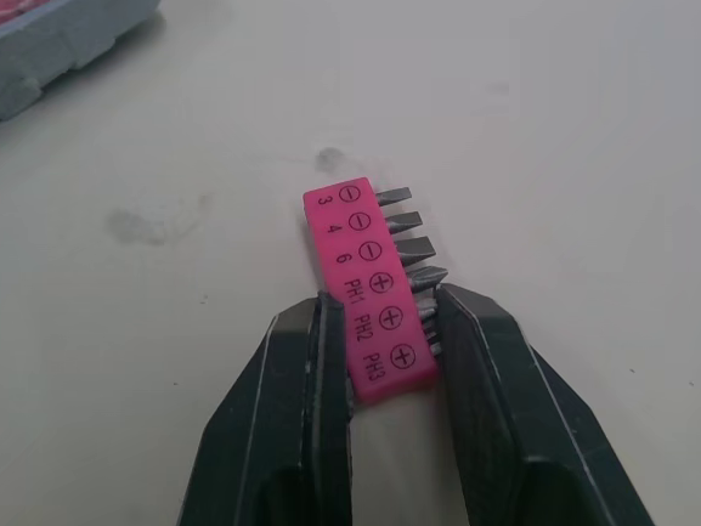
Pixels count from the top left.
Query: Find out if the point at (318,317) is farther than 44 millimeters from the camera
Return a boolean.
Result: true
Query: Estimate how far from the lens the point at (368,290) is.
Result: Roughly 9.7 centimeters from the viewpoint.
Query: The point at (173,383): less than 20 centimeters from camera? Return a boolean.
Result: true
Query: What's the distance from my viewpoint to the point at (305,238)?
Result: I'd estimate 11.3 centimeters.
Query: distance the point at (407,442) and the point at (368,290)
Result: Roughly 3.0 centimeters.
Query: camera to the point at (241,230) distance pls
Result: Somewhere near 11.4 centimeters.
